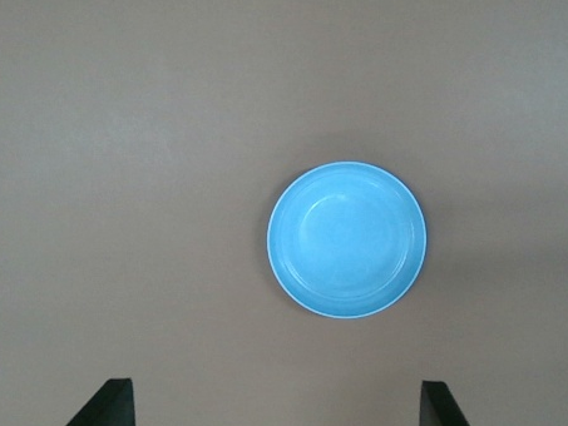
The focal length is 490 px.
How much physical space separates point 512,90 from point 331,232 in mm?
292

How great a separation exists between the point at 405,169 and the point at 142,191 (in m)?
0.34

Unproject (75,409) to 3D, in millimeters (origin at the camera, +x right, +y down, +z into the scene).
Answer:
(-284, 269, 667)

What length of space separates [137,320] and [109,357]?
0.216 ft

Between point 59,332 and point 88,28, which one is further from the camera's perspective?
point 59,332

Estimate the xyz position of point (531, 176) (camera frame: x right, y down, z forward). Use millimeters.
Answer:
(322, -48, 616)

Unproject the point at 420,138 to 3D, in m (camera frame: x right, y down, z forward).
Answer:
(0.175, -0.095, 0.616)

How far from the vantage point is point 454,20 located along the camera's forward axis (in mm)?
601

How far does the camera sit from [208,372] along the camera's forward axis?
65.6 cm

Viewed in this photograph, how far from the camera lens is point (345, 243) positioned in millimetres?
626

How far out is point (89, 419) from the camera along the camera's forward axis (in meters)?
0.12

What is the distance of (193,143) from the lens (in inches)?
24.63

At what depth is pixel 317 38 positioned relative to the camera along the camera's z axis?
60.8cm

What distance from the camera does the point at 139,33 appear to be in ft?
2.01

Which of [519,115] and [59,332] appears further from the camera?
[59,332]

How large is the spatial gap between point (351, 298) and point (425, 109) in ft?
0.85

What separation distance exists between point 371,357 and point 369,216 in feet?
0.64

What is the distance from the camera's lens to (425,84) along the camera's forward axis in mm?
610

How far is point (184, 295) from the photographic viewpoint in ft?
2.12

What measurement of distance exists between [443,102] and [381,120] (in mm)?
82
